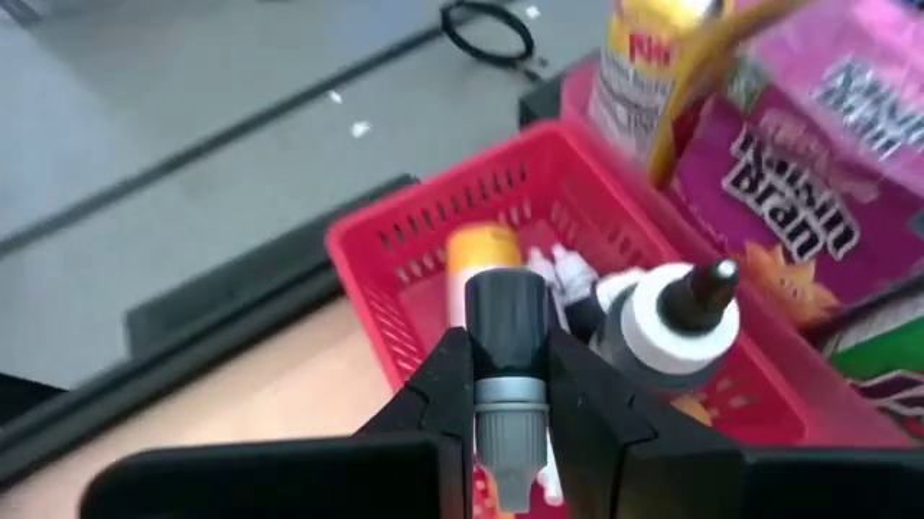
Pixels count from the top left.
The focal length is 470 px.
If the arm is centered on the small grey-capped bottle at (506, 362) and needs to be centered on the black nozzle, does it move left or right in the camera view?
right

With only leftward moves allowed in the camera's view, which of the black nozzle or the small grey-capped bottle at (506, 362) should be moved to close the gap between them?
the black nozzle

